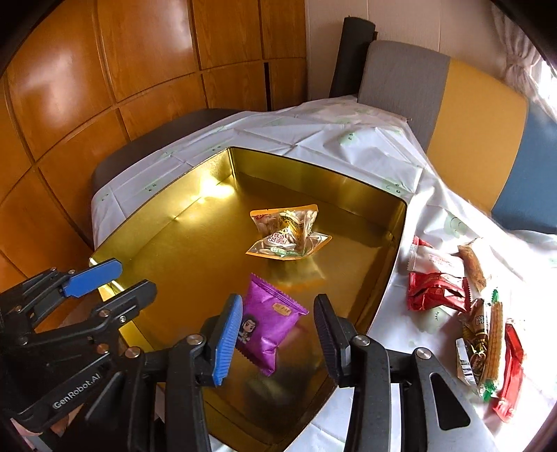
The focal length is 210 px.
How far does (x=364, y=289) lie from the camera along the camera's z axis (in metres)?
0.201

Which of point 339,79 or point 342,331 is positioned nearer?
point 342,331

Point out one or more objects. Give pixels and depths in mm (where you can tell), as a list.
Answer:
- dark roll [353, 56]
- white tablecloth [348, 146]: 378 mm
- gold tin [195, 250]: 247 mm

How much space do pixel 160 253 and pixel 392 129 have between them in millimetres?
594

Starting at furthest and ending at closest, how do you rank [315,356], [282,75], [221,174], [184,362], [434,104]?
[282,75]
[434,104]
[221,174]
[315,356]
[184,362]

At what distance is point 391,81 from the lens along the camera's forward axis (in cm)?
61.2

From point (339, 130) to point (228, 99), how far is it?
72.8 centimetres

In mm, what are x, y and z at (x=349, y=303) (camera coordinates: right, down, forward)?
(70, 58, 194)

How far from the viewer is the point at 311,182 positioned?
0.910ft

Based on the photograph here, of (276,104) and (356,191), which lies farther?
(276,104)

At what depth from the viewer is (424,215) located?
10.38 inches

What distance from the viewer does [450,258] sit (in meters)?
0.196

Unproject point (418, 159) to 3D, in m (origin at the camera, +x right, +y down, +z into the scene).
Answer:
(0.336, -0.198, 0.397)

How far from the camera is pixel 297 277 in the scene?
21.6cm

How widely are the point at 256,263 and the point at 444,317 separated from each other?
222mm

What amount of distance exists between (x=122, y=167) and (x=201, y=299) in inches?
20.20

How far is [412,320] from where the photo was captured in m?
0.175

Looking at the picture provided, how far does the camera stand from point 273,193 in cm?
30.4
